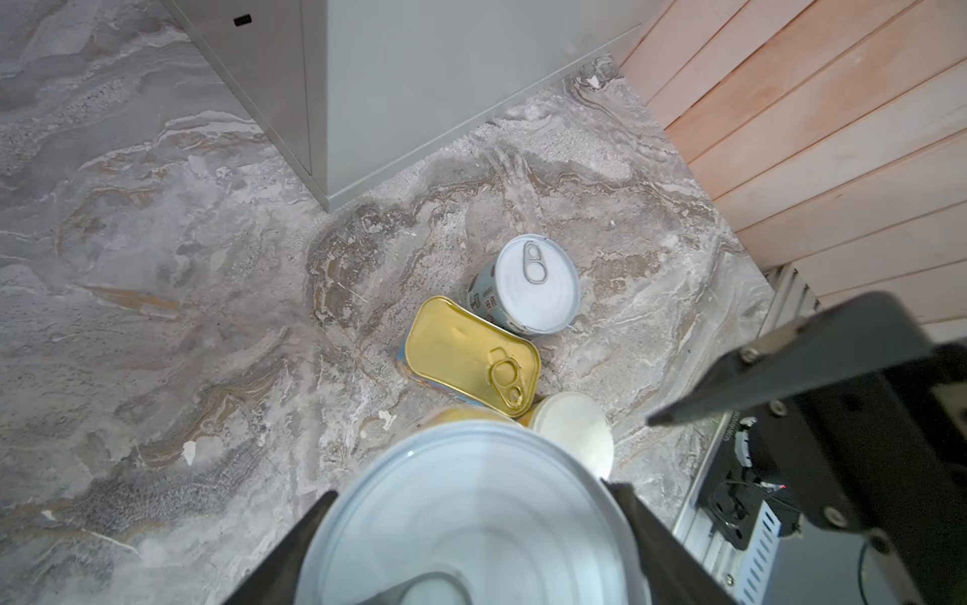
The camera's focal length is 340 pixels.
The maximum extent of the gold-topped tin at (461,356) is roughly 101 millimetres.
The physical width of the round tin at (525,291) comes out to 73 millimetres.
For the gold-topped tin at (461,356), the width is 55 millimetres.
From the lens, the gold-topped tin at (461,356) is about 238 millimetres away.
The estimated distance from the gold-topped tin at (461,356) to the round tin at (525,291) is 67 millimetres.
